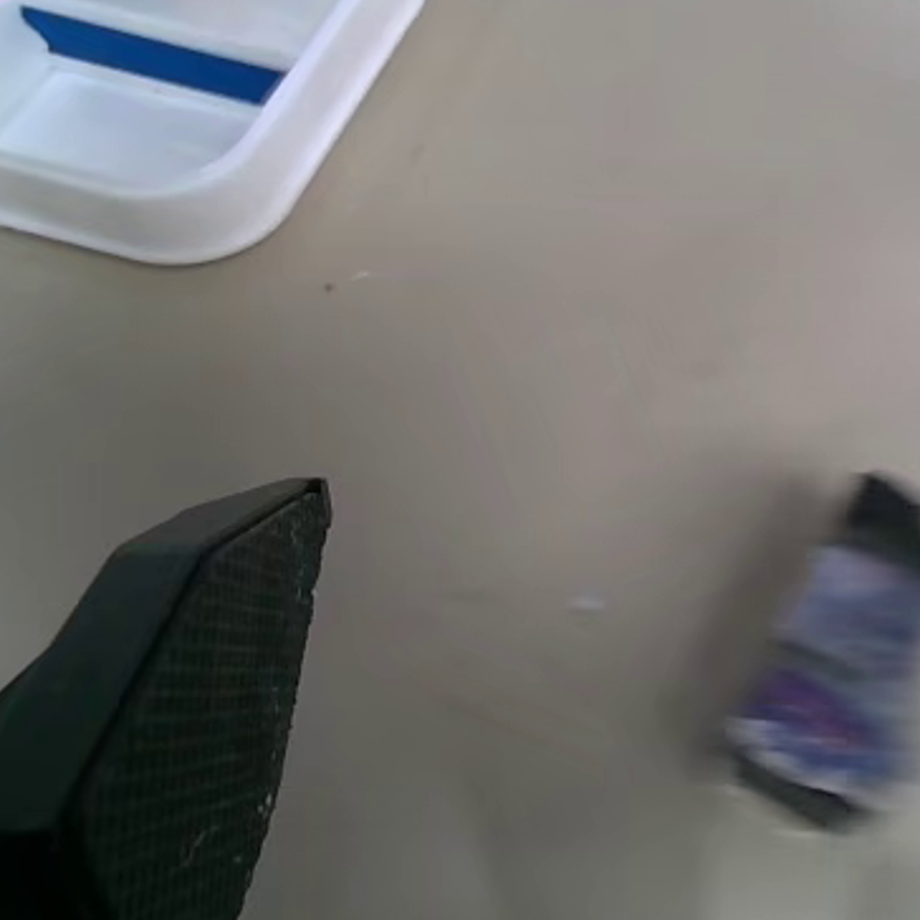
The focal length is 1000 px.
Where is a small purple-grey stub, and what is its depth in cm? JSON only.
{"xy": [840, 650], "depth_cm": 13.4}
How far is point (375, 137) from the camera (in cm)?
19.3
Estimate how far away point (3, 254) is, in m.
0.183
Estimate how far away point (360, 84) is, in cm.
20.0
